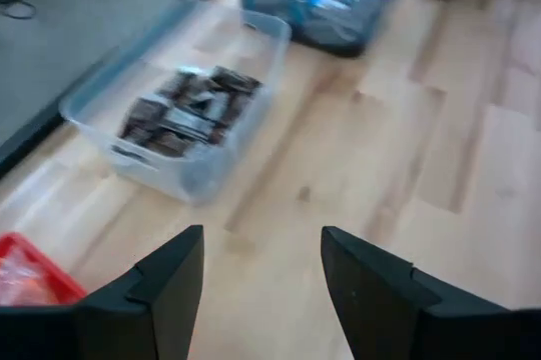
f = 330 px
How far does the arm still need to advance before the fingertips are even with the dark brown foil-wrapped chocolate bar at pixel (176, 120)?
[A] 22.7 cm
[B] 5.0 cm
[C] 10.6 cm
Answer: A
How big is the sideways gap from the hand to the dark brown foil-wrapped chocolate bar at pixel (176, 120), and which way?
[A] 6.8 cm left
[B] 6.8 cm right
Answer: A
